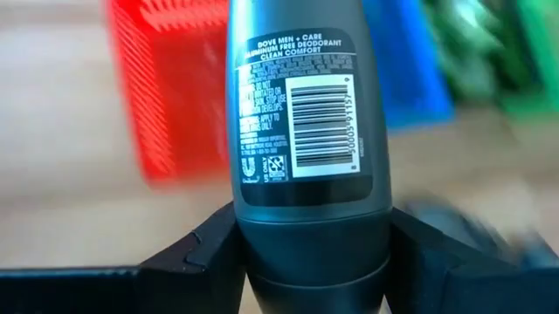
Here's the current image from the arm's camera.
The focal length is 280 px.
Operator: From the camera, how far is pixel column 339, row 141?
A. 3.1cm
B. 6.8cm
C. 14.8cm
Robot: B
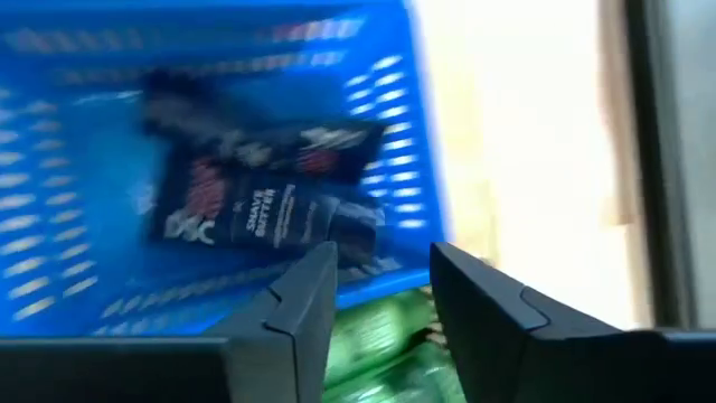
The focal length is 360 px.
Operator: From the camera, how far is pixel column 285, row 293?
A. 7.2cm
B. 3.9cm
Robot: A
